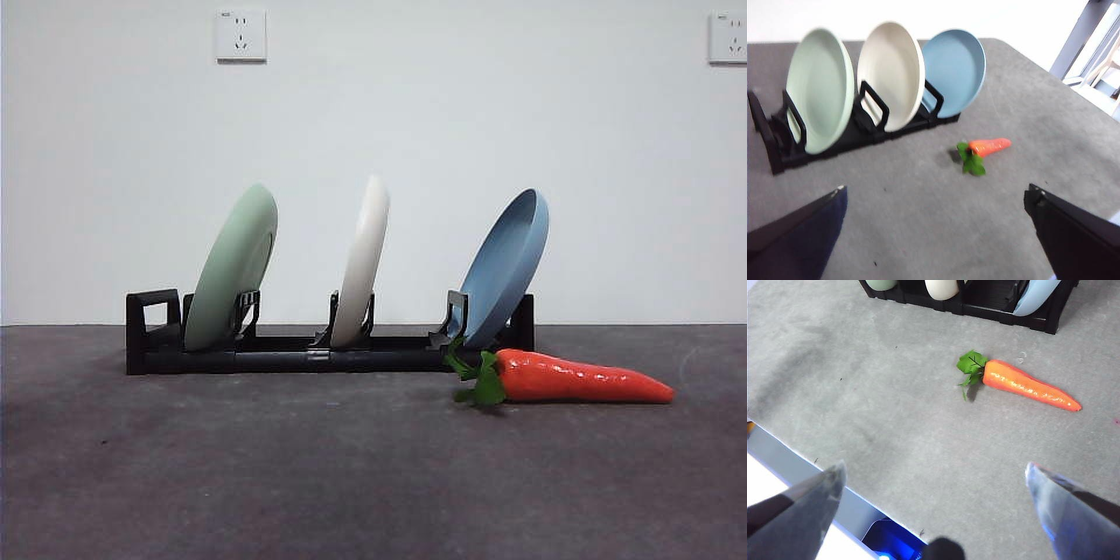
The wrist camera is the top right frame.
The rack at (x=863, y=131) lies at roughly 20.9 inches from the camera.
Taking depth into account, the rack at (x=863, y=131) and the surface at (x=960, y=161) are 8.2 inches apart.
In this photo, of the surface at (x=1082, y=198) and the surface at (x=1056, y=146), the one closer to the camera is the surface at (x=1082, y=198).
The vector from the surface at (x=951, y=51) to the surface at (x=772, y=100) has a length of 15.8 inches.
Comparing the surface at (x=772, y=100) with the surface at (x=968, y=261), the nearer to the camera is the surface at (x=968, y=261).
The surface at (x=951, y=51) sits 24.5 inches from the camera.
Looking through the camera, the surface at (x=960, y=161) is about 21.9 inches away.
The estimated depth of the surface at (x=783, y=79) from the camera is 23.7 inches.
